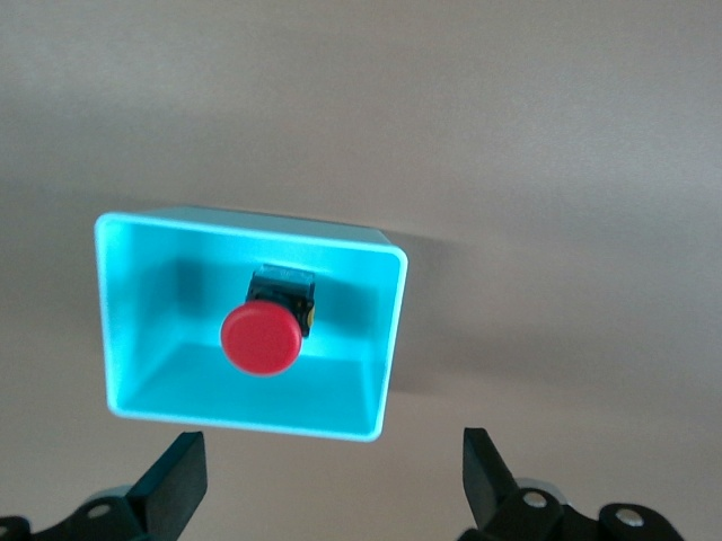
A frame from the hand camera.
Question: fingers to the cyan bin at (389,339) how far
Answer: The gap is 2.5 inches.

